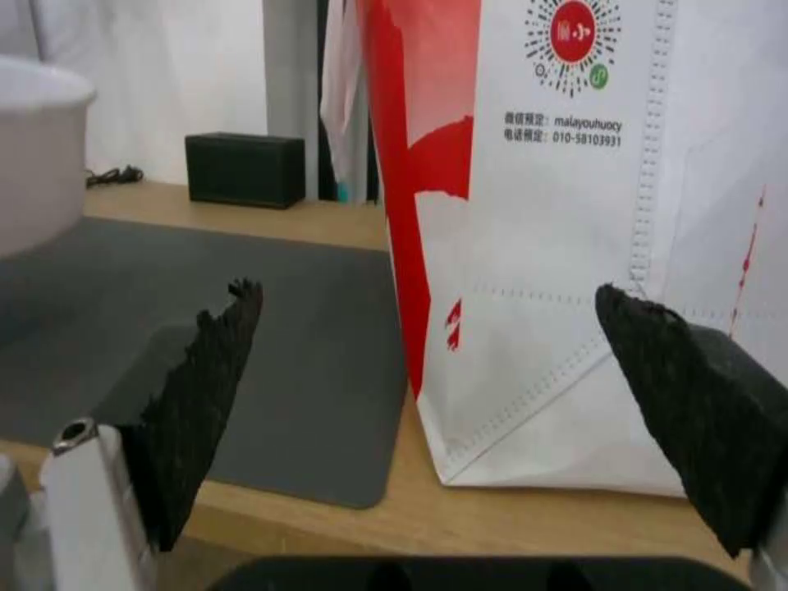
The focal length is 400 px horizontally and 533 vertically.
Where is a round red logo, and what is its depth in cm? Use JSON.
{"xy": [573, 37], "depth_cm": 19.1}
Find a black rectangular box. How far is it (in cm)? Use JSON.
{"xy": [245, 168], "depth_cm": 77.0}
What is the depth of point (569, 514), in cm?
23.9
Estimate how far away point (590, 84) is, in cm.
19.3
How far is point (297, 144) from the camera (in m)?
0.814
